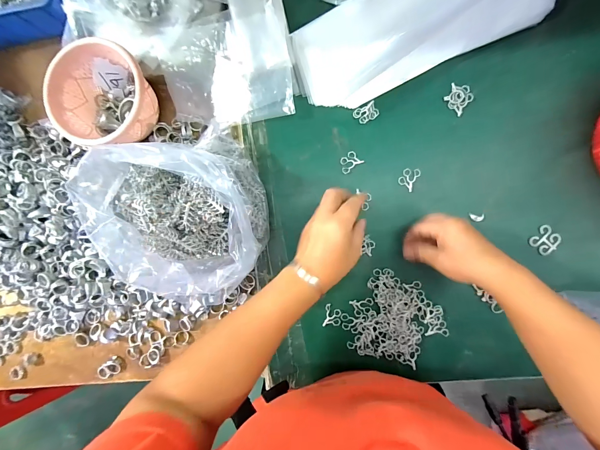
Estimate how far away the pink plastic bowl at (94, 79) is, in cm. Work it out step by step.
Edges: (42, 97), (157, 97)
True span: about 17.5 cm
Span in pixels = 157 - 42 = 115 px
Focal length: about 280 px
Depth = focal length * true span / span in pixels = 280 * 17.5 / 115 = 42.6 cm
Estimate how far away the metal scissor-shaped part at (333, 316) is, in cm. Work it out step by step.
Edges: (329, 303), (329, 324)
True span: about 3.3 cm
Span in pixels = 324 - 303 = 21 px
Depth = focal length * true span / span in pixels = 280 * 3.3 / 21 = 44.0 cm
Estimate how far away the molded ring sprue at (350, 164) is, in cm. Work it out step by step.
Edges: (343, 173), (363, 160)
True span: about 3.7 cm
Span in pixels = sqrt((363 - 343)^2 + (173 - 160)^2) = 24 px
Depth = focal length * true span / span in pixels = 280 * 3.7 / 24 = 43.2 cm
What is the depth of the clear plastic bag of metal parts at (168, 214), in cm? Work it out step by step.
Edges: (75, 210), (268, 210)
True span: about 26.1 cm
Span in pixels = 268 - 75 = 193 px
Depth = focal length * true span / span in pixels = 280 * 26.1 / 193 = 37.9 cm
